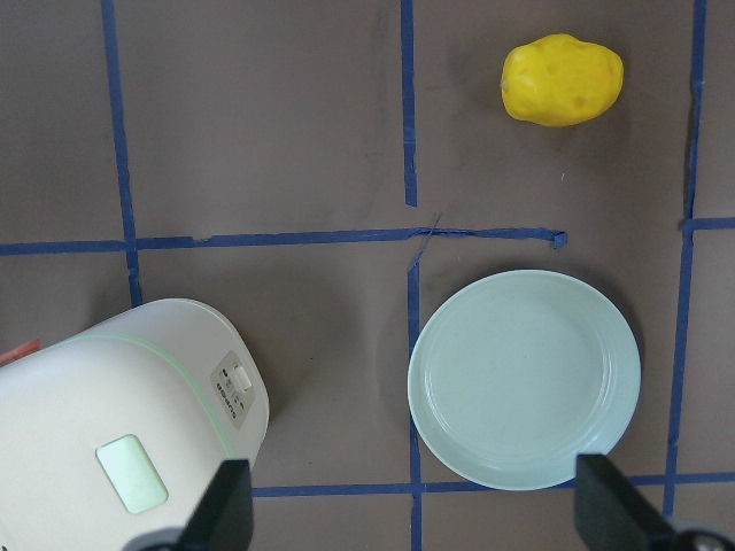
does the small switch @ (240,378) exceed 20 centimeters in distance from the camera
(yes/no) yes
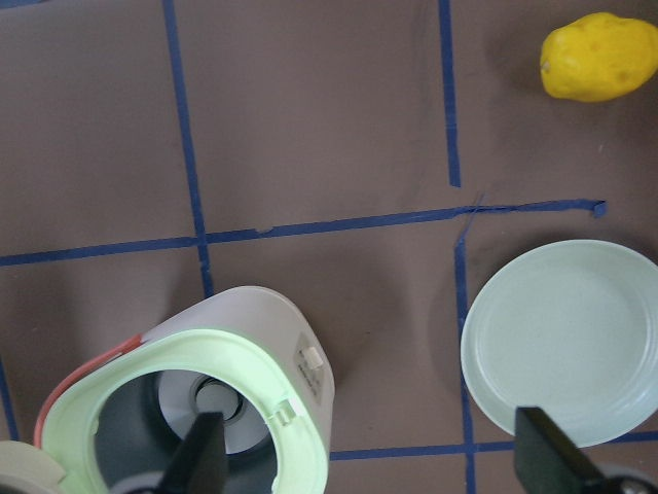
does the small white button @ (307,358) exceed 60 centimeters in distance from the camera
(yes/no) no
